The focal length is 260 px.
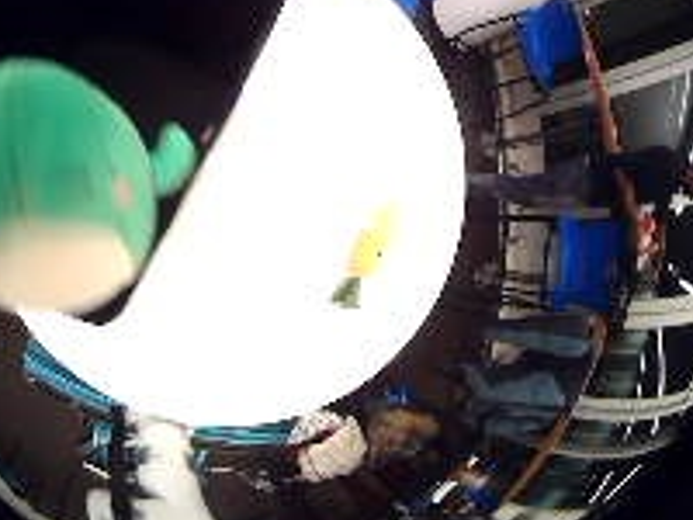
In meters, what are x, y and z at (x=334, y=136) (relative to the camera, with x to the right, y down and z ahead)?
(-0.020, -0.232, 0.461)

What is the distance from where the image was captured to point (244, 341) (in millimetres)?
453

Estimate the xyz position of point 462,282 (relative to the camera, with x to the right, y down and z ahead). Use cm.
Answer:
(88.2, 22.3, 204.4)

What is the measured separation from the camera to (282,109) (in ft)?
1.29

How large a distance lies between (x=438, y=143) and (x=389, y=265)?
329 millimetres

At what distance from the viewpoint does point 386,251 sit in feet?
1.92

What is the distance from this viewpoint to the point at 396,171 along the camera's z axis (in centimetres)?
55.6

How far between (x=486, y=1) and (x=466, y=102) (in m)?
0.86

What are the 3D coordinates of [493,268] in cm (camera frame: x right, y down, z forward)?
(129.3, 17.2, 227.9)

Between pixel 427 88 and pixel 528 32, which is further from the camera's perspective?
pixel 528 32

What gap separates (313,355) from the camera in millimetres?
533

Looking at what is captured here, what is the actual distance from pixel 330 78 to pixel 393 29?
275 mm

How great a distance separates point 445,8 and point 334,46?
1.82 m

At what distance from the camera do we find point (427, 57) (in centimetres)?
56.1

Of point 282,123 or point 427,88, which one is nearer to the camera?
point 282,123

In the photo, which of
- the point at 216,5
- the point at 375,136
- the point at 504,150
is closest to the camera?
the point at 216,5

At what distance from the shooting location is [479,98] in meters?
1.95

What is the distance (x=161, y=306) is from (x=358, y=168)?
1.429 feet

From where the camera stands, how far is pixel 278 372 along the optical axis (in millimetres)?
501

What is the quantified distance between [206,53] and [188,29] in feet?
0.13

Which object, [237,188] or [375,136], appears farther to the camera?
[375,136]

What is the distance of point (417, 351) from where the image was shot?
1905 millimetres

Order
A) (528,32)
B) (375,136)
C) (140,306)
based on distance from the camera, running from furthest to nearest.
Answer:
(528,32) → (375,136) → (140,306)
